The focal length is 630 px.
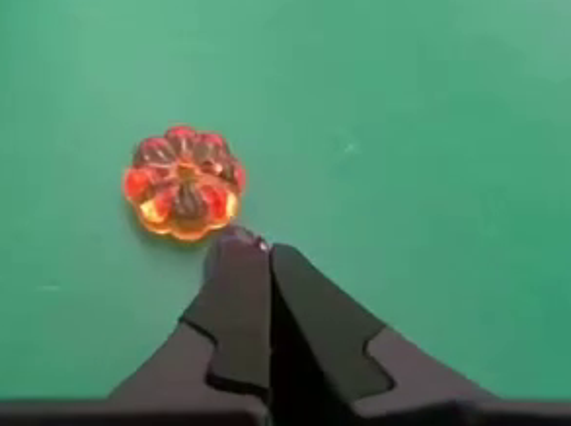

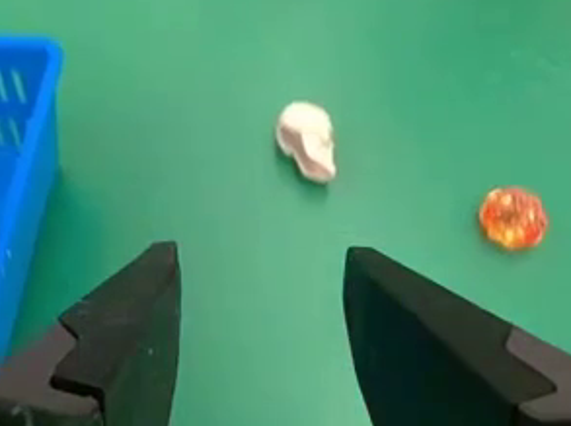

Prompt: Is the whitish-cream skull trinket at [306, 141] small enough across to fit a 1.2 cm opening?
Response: nope

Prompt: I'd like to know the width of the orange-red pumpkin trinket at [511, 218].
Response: around 2.5 cm

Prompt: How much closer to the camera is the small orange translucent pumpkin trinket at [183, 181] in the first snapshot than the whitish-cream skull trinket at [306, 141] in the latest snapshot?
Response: 11.7 cm

